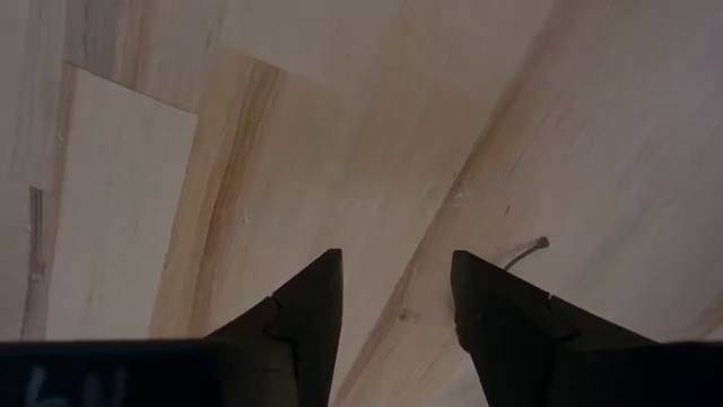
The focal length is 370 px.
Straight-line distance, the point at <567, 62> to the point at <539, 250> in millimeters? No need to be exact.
71 mm
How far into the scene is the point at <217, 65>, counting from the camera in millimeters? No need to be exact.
120 mm
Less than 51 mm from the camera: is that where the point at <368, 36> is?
No
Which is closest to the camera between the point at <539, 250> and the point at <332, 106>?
The point at <332, 106>
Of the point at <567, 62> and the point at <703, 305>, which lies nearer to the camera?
The point at <567, 62>
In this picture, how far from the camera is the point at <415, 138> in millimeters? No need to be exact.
129 mm
